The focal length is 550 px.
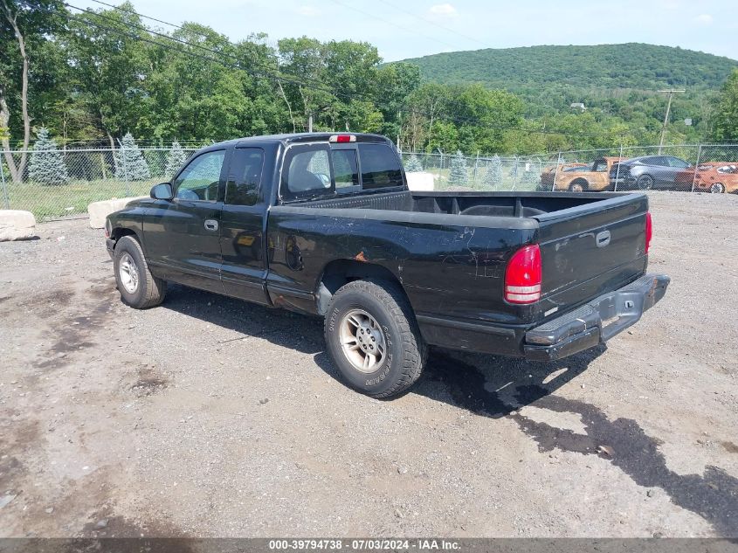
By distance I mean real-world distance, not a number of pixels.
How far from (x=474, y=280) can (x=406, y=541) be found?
152 cm

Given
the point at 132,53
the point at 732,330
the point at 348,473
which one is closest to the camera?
the point at 348,473

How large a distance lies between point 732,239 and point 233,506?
35.8 ft

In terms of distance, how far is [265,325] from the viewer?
19.4 feet

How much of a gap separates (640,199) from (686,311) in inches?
99.2

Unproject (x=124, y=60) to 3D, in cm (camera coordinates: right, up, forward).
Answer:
(-2054, 1812, 4638)

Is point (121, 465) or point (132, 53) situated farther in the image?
point (132, 53)

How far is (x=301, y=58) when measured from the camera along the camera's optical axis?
66.2 meters

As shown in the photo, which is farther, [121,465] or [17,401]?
[17,401]

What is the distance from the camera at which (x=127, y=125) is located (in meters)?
49.0

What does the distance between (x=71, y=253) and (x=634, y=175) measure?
19.2 m

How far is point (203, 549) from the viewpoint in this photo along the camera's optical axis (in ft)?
8.91

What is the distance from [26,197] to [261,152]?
57.7 ft

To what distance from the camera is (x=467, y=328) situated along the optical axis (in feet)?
11.6

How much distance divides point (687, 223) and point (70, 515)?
44.8 feet

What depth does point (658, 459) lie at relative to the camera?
3369 millimetres

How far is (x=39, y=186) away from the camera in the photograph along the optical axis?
21344mm

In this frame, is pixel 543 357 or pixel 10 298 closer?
pixel 543 357

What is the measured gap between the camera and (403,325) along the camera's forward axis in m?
3.88

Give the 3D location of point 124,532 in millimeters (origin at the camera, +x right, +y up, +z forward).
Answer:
(-1258, -1317, 2842)

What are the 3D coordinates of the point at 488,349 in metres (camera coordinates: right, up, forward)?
(0.76, -0.46, 3.51)

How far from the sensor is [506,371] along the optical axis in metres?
4.68

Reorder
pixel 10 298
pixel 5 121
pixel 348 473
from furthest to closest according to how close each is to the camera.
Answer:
pixel 5 121
pixel 10 298
pixel 348 473
